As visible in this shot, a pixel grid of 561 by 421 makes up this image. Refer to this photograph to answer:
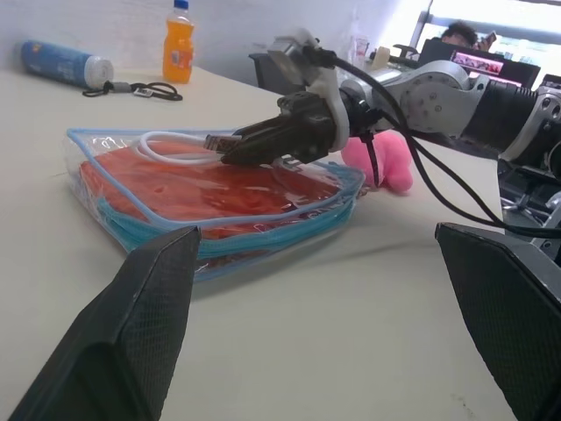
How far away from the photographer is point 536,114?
0.929 ft

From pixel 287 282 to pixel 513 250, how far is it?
0.18m

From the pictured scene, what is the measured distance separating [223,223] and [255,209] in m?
0.05

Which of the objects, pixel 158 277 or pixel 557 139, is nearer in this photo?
pixel 158 277

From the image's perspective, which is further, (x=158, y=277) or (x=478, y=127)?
(x=478, y=127)

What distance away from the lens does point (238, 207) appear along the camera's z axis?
25.1cm

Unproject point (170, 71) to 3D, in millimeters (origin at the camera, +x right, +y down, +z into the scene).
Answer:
(-234, -303, 736)

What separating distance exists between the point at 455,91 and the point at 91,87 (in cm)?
53.7

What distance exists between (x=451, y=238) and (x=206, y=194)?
7.49 inches

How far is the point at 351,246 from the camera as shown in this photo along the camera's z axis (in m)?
0.30

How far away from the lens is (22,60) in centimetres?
58.8

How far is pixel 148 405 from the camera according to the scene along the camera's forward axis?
0.06 m

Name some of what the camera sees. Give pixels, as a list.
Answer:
- pink plush toy [381,162]

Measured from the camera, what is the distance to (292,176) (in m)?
0.32

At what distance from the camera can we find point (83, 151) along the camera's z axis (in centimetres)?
25.7

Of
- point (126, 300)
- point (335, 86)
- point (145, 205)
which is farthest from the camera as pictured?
point (335, 86)

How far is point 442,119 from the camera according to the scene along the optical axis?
0.31 meters

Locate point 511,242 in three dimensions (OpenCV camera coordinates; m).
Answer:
(0.050, 0.007, 0.074)
